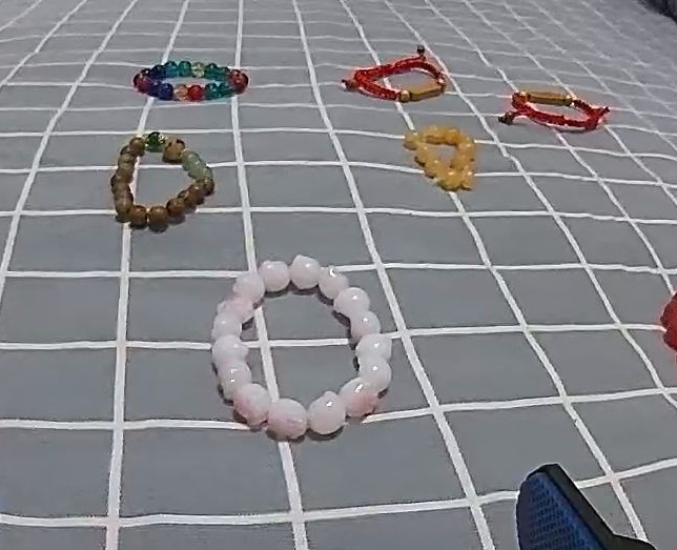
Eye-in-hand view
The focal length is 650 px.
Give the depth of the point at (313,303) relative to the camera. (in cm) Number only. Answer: 24.0
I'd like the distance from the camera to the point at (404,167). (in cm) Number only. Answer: 31.9
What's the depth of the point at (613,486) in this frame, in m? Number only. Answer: 0.184
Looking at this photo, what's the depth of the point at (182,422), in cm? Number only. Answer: 18.9
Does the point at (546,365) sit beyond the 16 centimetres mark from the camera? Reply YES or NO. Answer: YES
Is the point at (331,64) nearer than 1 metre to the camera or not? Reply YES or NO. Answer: YES
